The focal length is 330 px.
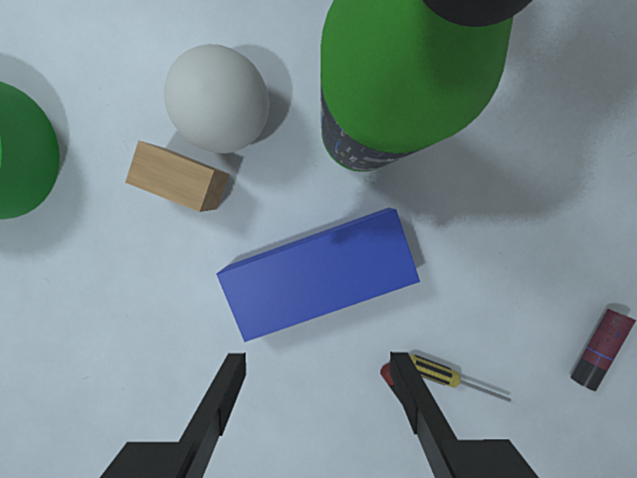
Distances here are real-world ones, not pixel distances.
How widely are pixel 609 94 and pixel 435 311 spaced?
0.211 meters

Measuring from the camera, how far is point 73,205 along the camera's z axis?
0.267m

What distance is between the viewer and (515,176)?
260mm

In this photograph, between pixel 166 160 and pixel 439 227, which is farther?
pixel 439 227

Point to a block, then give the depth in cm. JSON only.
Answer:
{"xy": [176, 177], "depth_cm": 22.5}

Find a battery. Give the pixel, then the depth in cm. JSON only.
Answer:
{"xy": [602, 350], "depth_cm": 26.2}

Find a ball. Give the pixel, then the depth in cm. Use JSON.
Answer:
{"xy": [216, 99], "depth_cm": 19.2}

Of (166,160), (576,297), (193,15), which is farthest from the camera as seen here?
(576,297)

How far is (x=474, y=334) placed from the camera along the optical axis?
27.8 centimetres

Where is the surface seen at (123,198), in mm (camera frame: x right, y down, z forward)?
(-155, -32, 266)

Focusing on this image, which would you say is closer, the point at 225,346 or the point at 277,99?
the point at 277,99

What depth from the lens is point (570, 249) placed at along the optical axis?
0.268m

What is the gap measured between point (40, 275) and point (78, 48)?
0.597 ft

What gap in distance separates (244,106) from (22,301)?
10.01 inches

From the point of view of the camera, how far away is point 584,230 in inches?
10.45

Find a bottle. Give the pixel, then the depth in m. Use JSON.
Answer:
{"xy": [407, 74], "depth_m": 0.090}

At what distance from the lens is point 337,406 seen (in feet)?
0.946

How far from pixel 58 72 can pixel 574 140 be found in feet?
1.308

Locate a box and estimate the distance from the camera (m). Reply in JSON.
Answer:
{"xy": [318, 274], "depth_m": 0.242}

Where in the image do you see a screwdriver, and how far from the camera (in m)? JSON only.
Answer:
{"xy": [446, 375], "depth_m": 0.269}

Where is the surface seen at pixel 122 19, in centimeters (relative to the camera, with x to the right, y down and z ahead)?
(-14.6, -16.3, 24.8)

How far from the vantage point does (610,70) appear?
0.817 feet

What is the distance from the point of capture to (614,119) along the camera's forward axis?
254mm
